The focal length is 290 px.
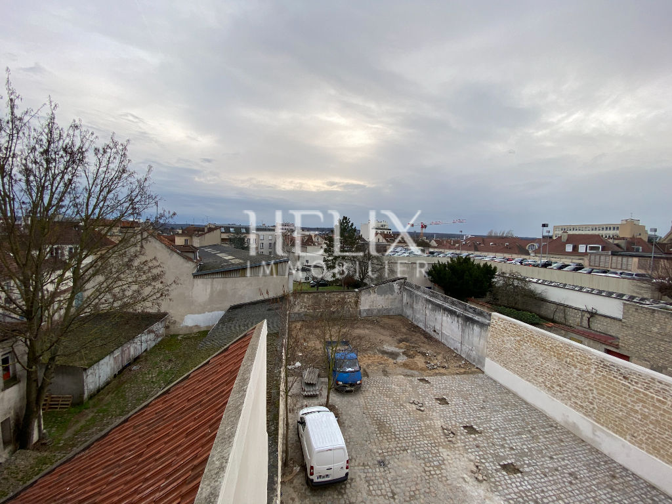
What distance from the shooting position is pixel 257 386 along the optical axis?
3414 mm

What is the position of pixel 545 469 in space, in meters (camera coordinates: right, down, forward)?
(5.36, 5.56, 7.49)

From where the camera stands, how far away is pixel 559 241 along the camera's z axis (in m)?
43.9

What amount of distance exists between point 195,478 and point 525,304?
20378 mm

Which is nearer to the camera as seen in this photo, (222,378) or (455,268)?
(222,378)

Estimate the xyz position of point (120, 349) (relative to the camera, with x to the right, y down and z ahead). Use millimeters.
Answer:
(-8832, 3992, 12008)

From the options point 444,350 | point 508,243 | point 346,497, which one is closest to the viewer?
point 346,497

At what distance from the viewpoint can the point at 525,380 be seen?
34.9 ft

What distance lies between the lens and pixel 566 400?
920 cm

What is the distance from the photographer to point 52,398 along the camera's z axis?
10055mm

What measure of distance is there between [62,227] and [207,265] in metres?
9.30

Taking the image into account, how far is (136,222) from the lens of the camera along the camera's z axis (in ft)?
39.7

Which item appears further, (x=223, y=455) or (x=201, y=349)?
(x=201, y=349)

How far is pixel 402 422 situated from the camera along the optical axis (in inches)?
365

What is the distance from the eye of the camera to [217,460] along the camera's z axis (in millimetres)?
1803

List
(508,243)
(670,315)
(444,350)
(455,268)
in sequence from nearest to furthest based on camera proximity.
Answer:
(670,315), (444,350), (455,268), (508,243)

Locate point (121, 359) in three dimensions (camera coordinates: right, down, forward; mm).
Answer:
(-8886, 4450, 12156)

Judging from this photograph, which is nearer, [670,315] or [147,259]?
[670,315]

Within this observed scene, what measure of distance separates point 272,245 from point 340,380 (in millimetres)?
56899

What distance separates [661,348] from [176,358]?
1969 cm

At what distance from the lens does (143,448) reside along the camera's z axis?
119 inches

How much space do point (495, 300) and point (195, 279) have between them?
61.0ft

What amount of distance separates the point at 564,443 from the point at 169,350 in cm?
1584
